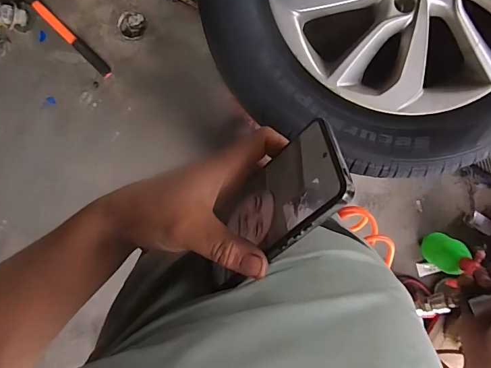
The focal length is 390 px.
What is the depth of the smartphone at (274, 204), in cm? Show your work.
Opposite edges: (213, 269), (341, 152)
Physical size parallel to the image plane ~ 13.8 cm
Apparent size = sqrt((341 - 213)**2 + (269 - 152)**2) = 173 px
Distance = focal length * physical size / apparent size = 390 * 13.8 / 173 = 31.1 cm
